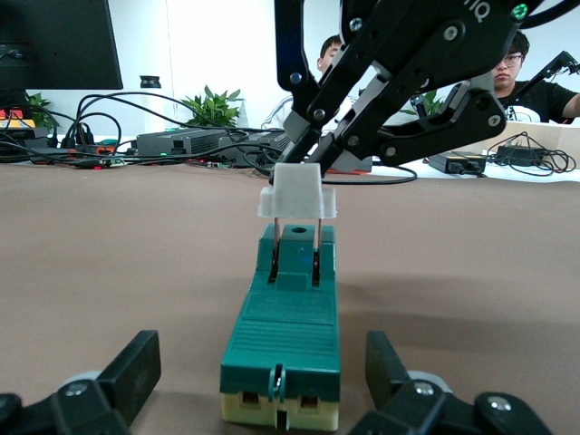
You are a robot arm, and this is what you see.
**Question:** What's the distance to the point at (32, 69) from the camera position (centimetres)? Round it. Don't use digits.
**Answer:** seventy-eight centimetres

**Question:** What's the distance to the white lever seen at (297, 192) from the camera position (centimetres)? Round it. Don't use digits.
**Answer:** seventeen centimetres

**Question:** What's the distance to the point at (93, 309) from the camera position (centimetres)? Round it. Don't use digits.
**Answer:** twenty-one centimetres

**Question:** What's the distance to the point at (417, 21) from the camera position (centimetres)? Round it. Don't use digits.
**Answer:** sixteen centimetres

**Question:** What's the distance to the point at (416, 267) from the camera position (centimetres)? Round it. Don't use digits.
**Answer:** twenty-seven centimetres

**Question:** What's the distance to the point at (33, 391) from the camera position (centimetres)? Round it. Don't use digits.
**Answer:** fifteen centimetres

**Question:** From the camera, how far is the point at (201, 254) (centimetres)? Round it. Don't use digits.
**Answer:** twenty-nine centimetres

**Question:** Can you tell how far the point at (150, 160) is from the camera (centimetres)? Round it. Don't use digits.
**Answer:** sixty-eight centimetres

